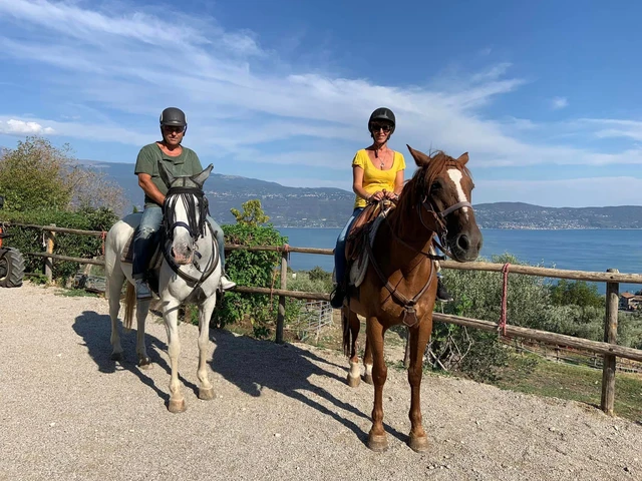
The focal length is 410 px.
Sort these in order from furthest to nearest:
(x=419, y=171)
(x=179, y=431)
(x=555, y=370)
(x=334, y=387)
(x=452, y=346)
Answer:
(x=555, y=370) > (x=452, y=346) > (x=334, y=387) > (x=179, y=431) > (x=419, y=171)

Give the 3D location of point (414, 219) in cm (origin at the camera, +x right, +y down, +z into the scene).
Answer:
(68, -15, 297)

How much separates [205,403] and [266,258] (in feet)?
10.6

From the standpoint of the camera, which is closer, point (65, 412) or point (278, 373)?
point (65, 412)

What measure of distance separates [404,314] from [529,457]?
5.30 ft

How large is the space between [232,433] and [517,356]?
13573 millimetres

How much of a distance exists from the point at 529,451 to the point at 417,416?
994 mm

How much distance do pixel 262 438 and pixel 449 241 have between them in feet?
8.01

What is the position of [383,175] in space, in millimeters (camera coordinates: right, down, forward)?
(635, -656, 4129)

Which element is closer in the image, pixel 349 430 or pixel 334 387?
pixel 349 430

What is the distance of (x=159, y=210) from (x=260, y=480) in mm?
2919

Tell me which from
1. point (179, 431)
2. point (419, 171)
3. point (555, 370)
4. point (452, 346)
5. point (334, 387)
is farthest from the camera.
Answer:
point (555, 370)

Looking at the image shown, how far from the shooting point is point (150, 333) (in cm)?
677

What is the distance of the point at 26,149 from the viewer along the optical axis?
25.3 metres

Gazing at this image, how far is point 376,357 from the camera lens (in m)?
3.50

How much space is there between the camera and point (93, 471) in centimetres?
300

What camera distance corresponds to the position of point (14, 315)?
7.12 m

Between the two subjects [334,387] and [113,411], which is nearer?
[113,411]

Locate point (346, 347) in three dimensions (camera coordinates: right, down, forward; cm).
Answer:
(30, 125, 475)

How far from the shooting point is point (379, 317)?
342 cm

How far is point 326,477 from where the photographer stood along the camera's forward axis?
120 inches

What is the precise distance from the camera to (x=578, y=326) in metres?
22.8

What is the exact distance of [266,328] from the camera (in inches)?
289
